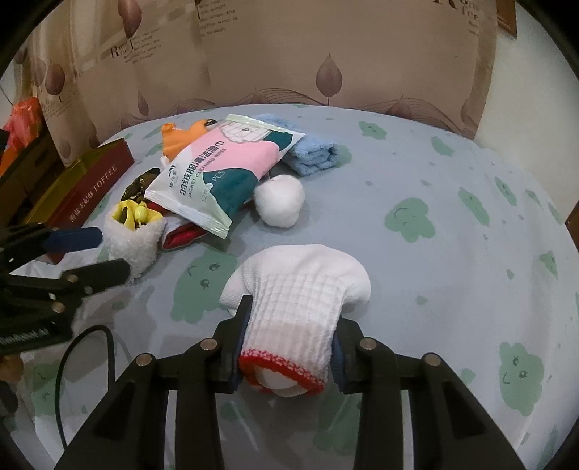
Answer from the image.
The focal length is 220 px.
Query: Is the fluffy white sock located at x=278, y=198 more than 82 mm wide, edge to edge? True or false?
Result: false
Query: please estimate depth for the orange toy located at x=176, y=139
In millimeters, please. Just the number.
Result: 202
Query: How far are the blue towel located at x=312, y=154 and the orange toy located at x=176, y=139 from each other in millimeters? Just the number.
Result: 149
